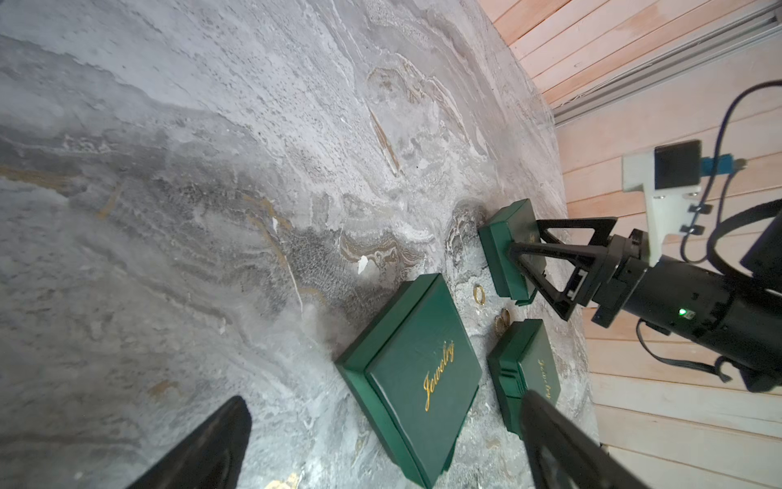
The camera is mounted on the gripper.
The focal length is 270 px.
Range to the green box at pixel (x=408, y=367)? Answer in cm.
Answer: 15.0 cm
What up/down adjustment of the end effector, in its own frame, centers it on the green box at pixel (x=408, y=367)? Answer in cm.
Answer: down by 3.4 cm
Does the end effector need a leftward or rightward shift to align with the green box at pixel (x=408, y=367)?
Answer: right
